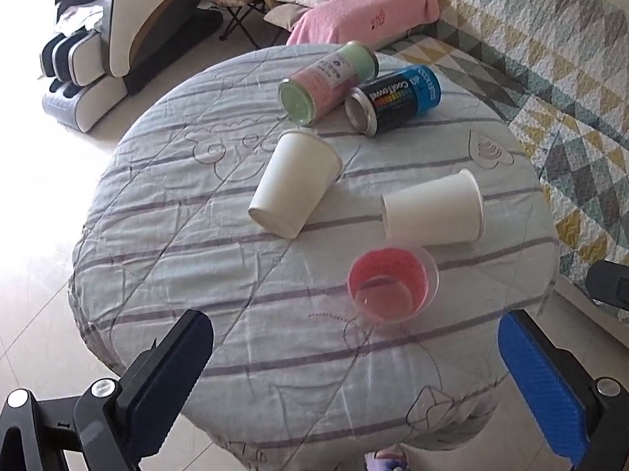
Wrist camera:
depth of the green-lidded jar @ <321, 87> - 15.4 inches.
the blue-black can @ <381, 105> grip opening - 2.4 inches.
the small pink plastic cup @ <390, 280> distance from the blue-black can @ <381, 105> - 7.7 inches.
